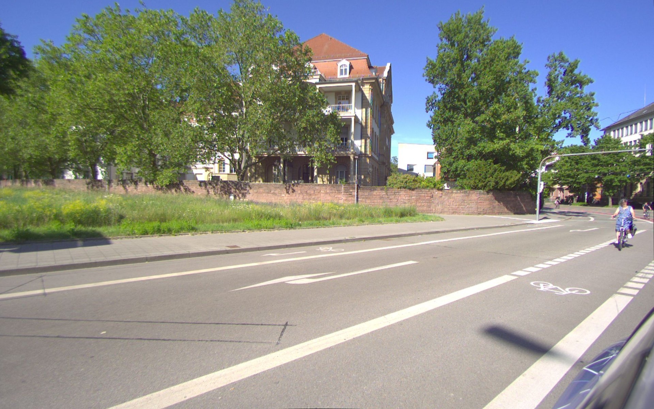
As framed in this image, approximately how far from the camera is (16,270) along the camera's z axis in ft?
21.4

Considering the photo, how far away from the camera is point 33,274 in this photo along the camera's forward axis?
649cm

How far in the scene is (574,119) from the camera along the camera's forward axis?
3028cm

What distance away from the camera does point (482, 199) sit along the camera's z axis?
31.9 metres

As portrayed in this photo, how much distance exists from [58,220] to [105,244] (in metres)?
2.45

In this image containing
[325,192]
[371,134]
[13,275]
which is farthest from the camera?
[371,134]

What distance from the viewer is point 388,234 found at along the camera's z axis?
544 inches

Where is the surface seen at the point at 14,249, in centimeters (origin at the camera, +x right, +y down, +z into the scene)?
(-729, 111, 799)

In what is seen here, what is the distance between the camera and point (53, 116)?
35.2 metres

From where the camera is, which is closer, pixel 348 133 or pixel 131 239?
pixel 131 239

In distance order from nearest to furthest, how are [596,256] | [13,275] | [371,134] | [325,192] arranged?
[13,275], [596,256], [325,192], [371,134]

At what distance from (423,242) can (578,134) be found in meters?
26.6

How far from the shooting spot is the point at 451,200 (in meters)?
30.8

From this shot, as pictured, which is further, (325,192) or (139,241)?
(325,192)

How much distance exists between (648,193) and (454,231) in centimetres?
8337

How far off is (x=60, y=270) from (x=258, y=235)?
5857mm

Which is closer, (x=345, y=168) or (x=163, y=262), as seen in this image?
(x=163, y=262)

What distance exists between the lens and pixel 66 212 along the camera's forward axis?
10638 mm

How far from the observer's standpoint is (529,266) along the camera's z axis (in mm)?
7888

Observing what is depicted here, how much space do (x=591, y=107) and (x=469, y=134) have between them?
11.1m

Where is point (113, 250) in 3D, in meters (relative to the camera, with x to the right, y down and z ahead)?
(-5.26, 1.20, 8.52)

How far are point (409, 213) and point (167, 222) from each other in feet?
49.7

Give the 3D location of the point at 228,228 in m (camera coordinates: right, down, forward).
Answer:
(-3.47, 1.01, 12.50)
